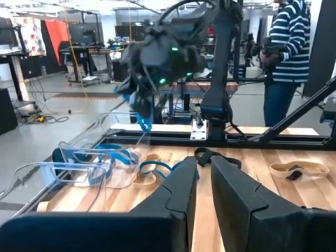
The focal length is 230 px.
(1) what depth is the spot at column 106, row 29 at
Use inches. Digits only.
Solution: 206.6
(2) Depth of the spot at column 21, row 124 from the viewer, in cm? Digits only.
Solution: 354.2
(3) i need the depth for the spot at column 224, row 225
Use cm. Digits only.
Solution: 8.1
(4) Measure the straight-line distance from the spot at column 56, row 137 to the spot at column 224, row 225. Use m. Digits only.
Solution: 3.329
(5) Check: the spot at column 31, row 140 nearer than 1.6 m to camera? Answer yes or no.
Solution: no
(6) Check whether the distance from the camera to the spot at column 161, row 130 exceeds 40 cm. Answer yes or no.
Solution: yes
